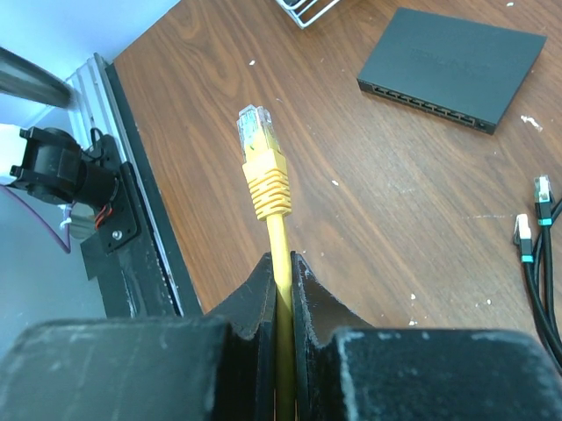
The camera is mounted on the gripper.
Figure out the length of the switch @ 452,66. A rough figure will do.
Roughly 16cm.
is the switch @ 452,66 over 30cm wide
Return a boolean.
False
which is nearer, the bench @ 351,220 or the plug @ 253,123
The plug.
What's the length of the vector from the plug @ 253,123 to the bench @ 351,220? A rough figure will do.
Roughly 28cm.
